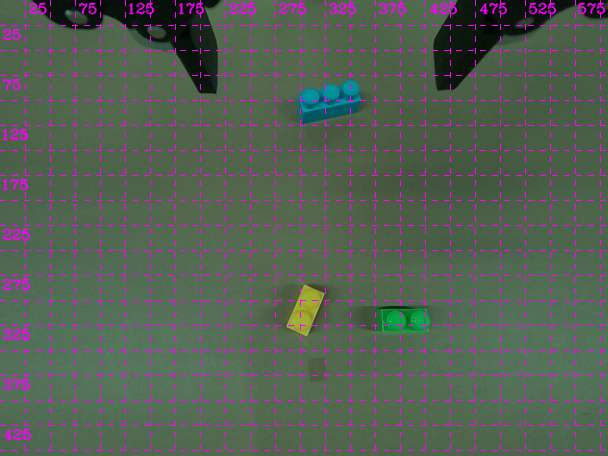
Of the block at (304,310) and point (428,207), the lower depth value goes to the block at (304,310).
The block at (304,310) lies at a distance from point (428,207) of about 25.2 centimetres.
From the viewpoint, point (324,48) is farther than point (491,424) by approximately 13.6 centimetres.
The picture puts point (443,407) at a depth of 50.5 centimetres.
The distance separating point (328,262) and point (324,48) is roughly 37.2 centimetres.
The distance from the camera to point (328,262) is 55.1 centimetres.
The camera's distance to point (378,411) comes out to 50.3 centimetres.
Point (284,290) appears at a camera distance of 54.1 centimetres.
